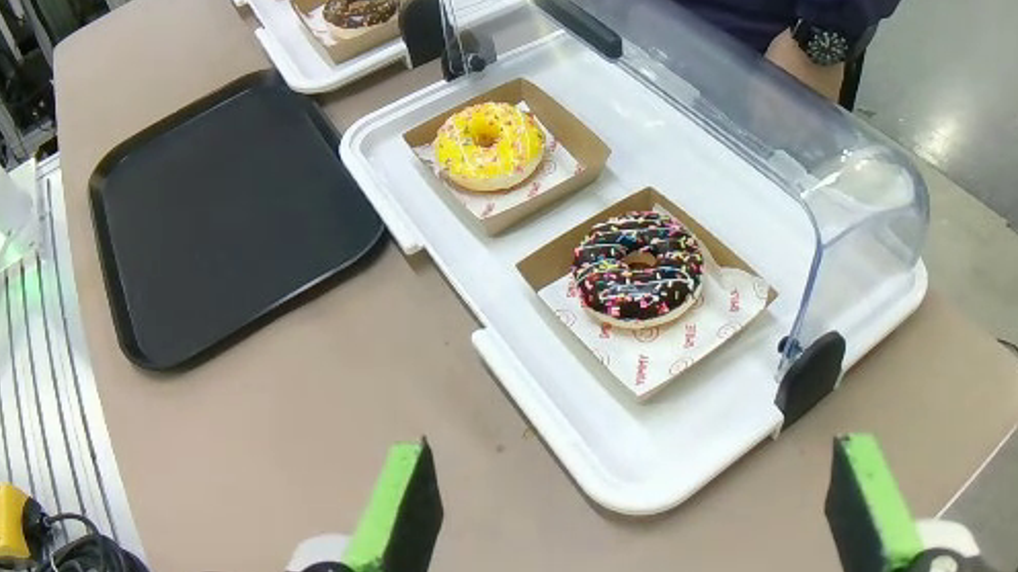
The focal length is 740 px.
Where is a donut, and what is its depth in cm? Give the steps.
Position in the image: (637, 267)
Endpoints: (573, 270), (702, 270)
Size in pixels = 702 - 573 = 129 px
Physical size ≈ 9.2 cm
Depth = focal length × physical size / size in pixels = 740 × 9.2 / 129 = 52.8 cm
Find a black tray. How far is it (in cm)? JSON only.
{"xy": [230, 216], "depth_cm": 62.8}
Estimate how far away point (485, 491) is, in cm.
45.3
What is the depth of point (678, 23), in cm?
45.7
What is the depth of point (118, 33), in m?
0.883
